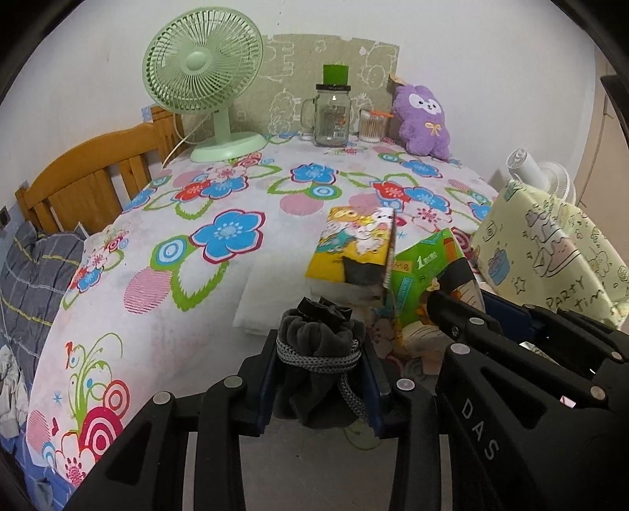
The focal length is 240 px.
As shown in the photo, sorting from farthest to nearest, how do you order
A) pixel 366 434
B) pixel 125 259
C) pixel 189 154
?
1. pixel 189 154
2. pixel 125 259
3. pixel 366 434

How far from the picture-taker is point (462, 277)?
0.122 m

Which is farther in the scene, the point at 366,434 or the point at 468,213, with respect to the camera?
the point at 468,213

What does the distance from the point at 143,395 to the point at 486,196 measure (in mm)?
546

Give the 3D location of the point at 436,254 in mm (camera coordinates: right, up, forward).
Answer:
(78, 13, 143)

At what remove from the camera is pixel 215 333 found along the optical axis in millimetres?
162

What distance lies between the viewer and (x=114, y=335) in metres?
0.150

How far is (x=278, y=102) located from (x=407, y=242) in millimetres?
508

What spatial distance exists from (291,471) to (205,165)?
0.481 m

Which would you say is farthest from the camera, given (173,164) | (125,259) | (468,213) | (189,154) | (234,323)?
(189,154)

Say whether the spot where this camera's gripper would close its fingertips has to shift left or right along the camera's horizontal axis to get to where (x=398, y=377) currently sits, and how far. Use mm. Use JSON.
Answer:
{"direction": "right", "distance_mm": 30}

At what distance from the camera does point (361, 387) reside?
9.0 centimetres

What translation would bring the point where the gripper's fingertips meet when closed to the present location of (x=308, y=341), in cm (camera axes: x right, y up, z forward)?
(-0.3, 0.9, -3.9)

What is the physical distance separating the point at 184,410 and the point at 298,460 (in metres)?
0.081

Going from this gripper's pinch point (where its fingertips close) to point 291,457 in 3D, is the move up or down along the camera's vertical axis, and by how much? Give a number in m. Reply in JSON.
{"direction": "down", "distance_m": 0.068}

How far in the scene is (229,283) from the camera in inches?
7.74

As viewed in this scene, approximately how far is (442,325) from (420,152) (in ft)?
1.634

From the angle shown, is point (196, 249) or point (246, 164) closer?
point (196, 249)

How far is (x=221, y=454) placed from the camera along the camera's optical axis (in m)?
0.045

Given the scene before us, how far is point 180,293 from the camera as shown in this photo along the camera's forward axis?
0.186m

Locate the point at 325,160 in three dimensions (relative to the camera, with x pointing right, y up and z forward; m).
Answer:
(0.015, 0.203, 0.398)

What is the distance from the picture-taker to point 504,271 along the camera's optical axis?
169 millimetres

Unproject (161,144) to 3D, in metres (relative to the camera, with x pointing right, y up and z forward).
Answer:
(-0.409, 0.342, 0.470)

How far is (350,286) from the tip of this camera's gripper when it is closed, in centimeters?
3.5

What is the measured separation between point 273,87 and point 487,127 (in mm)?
667

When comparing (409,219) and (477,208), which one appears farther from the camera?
(477,208)

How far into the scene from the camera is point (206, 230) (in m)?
0.248
